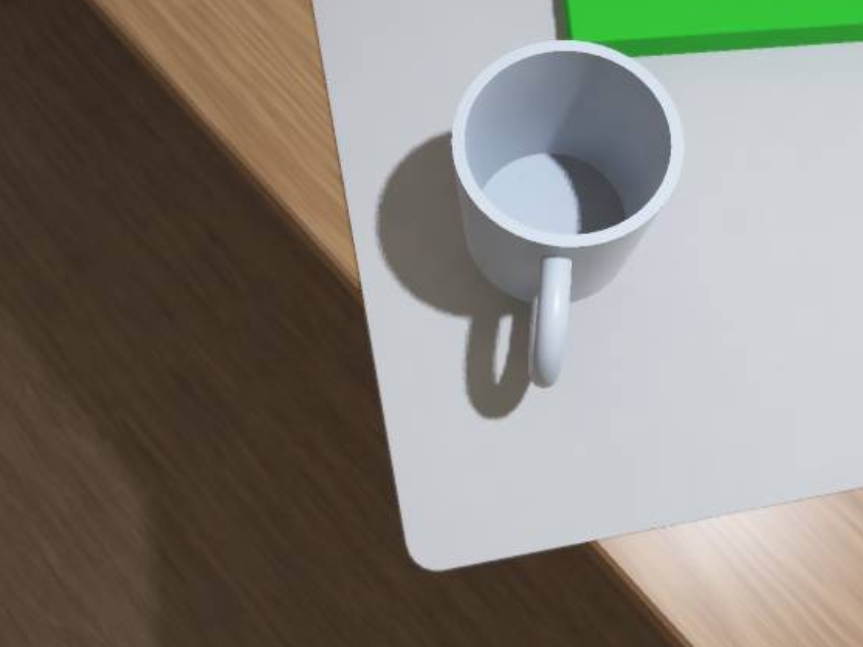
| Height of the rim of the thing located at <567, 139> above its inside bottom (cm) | 6.5 |
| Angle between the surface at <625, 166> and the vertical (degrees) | 3 |
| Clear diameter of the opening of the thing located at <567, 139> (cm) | 6.5 |
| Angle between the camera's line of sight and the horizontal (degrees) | 73 |
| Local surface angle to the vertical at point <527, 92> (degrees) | 3 |
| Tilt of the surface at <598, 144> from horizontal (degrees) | 87 |
